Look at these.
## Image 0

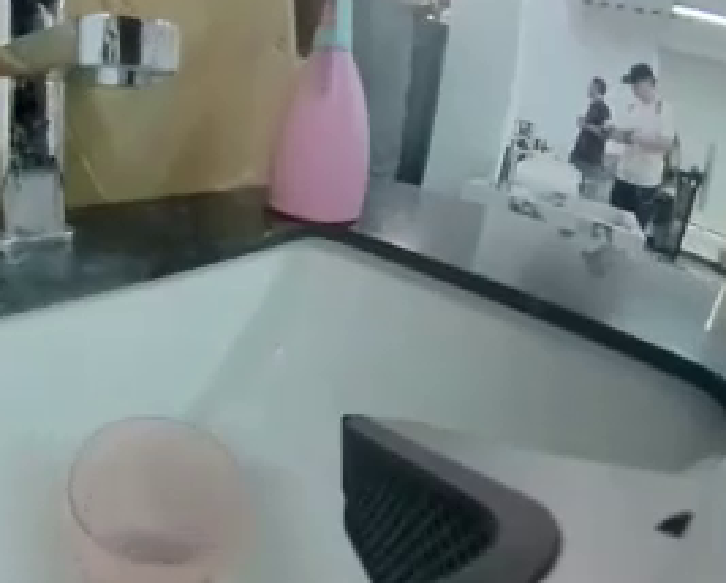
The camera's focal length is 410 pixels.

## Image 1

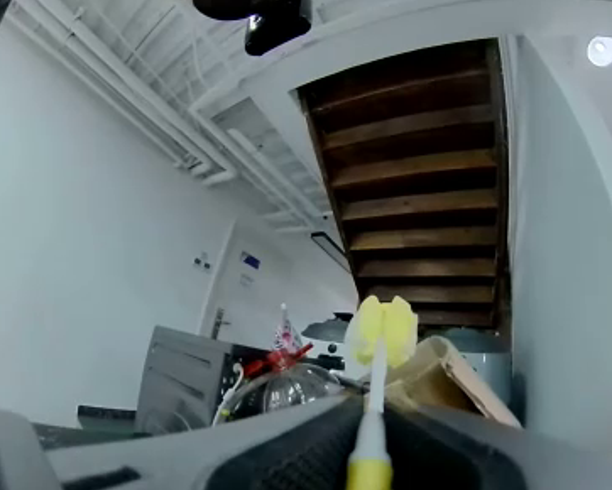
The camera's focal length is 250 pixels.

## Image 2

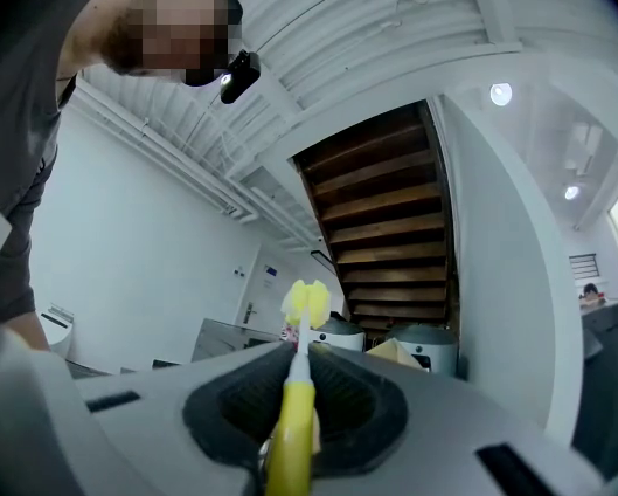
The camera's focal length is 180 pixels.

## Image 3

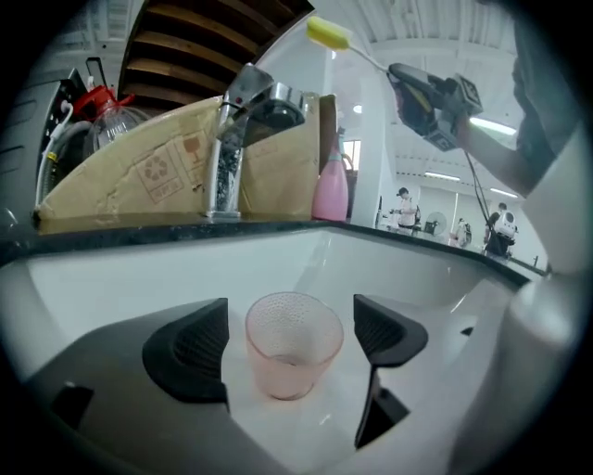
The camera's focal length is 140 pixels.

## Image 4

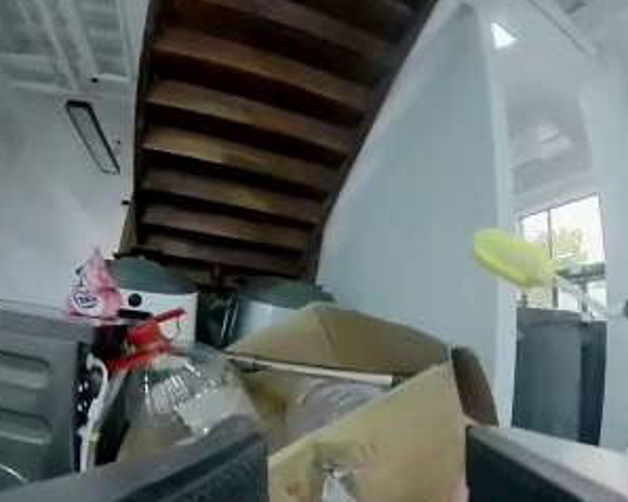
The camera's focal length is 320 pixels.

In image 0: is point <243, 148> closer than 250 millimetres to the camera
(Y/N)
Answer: N.
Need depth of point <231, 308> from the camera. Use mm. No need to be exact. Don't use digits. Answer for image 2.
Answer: Two thousand two hundred seventy millimetres.
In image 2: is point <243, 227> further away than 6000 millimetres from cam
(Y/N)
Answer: N.
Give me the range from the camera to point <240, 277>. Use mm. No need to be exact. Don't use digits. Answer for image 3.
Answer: One hundred fifty-three millimetres.
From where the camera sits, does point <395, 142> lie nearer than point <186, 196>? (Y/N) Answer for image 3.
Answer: N.
